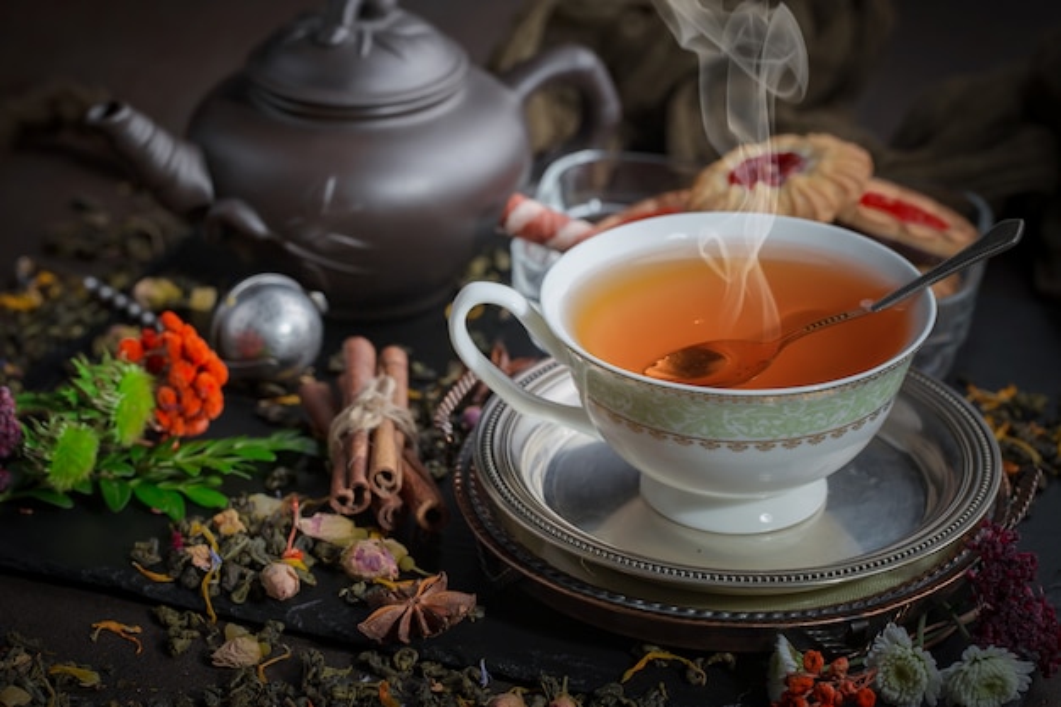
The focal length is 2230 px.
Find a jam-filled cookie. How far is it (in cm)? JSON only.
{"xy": [785, 177], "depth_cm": 79.9}
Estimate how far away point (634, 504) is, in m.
0.652
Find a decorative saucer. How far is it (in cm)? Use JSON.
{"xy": [809, 555], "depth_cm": 62.4}
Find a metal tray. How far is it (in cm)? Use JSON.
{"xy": [707, 611], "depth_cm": 59.4}
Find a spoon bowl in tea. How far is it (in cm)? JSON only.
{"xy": [766, 351], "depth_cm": 62.9}
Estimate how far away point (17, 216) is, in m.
0.951
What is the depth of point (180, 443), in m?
0.725
